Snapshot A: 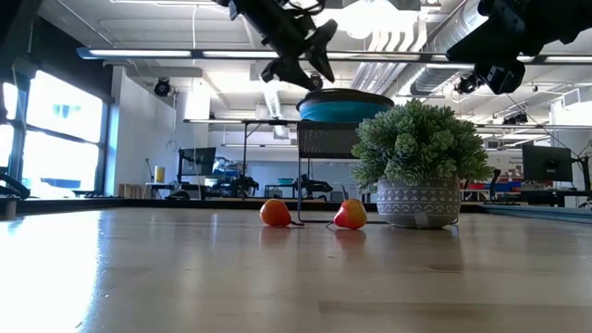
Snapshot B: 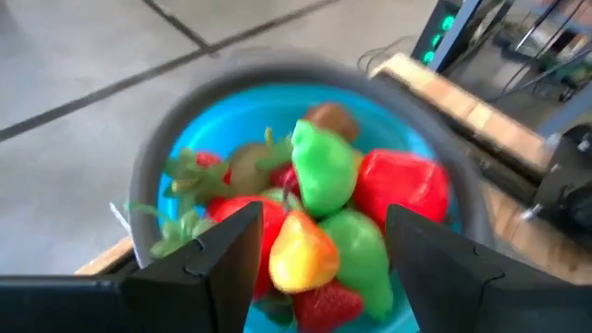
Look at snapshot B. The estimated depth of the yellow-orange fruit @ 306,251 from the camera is 12.4 cm.
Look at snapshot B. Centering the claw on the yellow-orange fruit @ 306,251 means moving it 0.7 cm left and 1.9 cm down.
